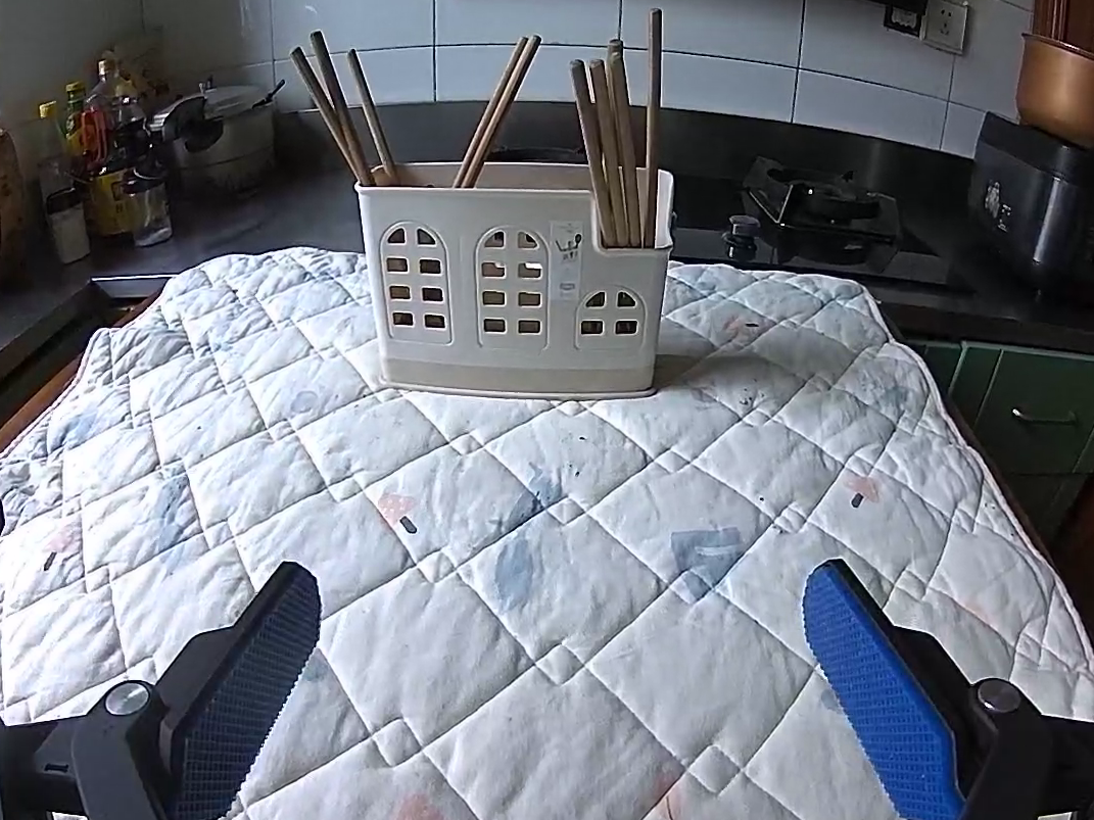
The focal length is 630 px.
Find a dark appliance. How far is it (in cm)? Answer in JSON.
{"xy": [1066, 219], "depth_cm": 63.4}
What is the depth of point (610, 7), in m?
0.95
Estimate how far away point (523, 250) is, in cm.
36.8
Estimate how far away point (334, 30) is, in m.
0.98
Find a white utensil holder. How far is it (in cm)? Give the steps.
Position in the image: (498, 293)
Endpoints: (371, 275), (664, 284)
Span in pixels = sqrt((664 - 371)^2 + (284 - 275)^2) = 293 px
Actual span ≈ 18.7 cm
Depth = focal length * actual span / span in pixels = 630 * 18.7 / 293 = 40.2 cm
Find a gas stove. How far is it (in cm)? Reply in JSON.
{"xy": [800, 219], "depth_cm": 82.4}
